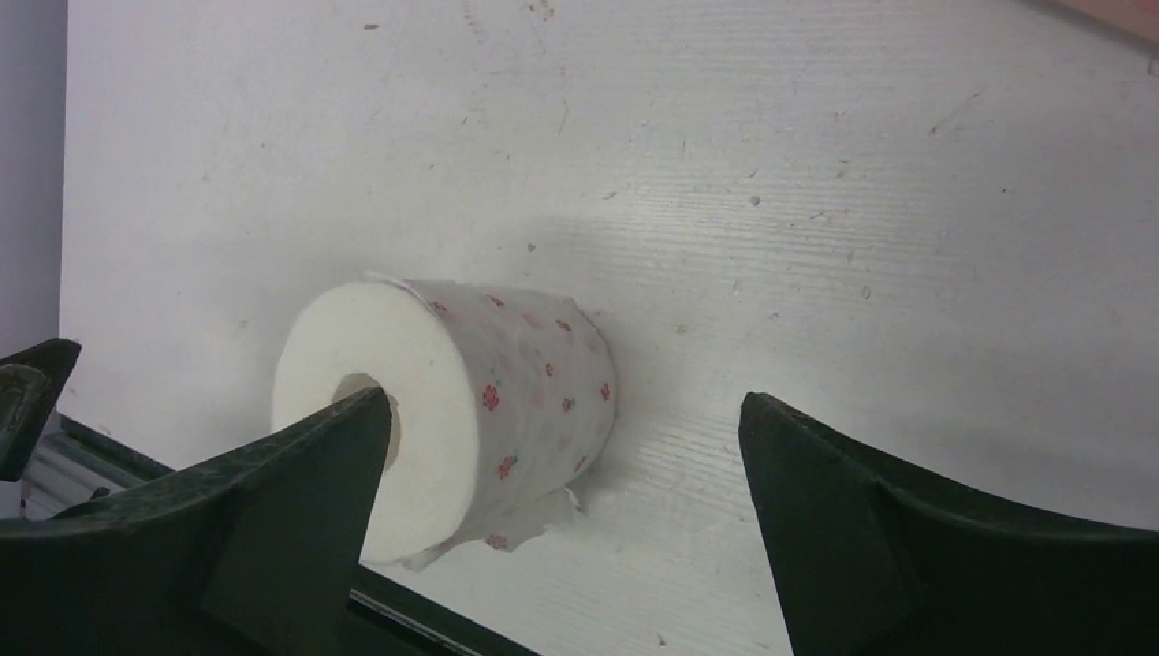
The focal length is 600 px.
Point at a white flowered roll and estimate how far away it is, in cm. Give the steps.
Pixel: (484, 358)
Edge pixels: (426, 563), (457, 285)
Span in the image = √((457 − 426)² + (563 − 285)²) = 280 px
Real span ≈ 10.6 cm
Distance = focal length × real span ÷ span in the image = 600 × 10.6 ÷ 280 = 22.7 cm
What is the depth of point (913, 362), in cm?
23.8
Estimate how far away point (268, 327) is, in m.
0.428
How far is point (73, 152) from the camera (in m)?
0.550
